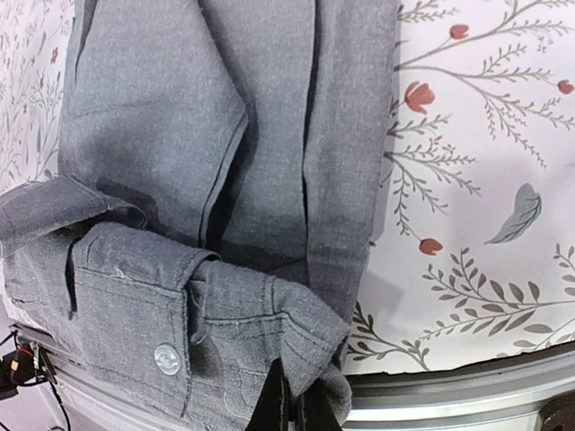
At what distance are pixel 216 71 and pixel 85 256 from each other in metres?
0.100

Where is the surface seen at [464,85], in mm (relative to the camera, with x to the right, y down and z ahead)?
(64, -47, 93)

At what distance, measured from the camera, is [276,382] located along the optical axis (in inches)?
3.01

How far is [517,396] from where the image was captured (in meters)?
0.100

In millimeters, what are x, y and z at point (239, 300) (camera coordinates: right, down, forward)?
(-16, 29, 98)

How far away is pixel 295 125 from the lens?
4.64 inches

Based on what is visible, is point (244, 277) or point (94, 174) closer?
point (244, 277)

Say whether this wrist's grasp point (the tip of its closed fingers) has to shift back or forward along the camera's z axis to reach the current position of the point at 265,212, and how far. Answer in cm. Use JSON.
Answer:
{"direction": "forward", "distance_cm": 3.6}

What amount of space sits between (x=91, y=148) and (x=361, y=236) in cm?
18.0

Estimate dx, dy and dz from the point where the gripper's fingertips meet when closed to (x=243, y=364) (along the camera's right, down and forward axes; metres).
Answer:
(-0.018, 0.002, 0.008)

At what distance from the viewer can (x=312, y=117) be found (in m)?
0.114

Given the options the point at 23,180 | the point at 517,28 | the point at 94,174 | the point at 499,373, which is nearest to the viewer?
the point at 517,28

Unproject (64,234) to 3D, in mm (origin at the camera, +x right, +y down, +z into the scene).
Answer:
(-108, 10, 120)

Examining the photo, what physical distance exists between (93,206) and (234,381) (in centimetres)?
10.4

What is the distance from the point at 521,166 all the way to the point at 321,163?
78mm

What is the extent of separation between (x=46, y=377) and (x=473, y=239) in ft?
2.090

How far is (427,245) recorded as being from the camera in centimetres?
11.0

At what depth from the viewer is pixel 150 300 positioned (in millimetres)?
107

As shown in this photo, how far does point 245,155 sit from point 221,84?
3.3 cm

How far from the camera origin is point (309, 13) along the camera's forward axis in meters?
0.107

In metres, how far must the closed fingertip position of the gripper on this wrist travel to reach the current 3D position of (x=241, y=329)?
0.023

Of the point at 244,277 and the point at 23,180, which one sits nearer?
the point at 244,277

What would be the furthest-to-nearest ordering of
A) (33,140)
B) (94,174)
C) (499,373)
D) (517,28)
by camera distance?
(33,140) → (94,174) → (499,373) → (517,28)

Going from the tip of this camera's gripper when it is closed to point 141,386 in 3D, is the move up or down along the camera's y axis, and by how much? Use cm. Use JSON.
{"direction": "down", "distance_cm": 3.2}

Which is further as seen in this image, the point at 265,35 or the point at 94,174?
the point at 94,174

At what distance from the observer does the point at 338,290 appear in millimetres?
123

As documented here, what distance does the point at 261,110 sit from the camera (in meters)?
0.123
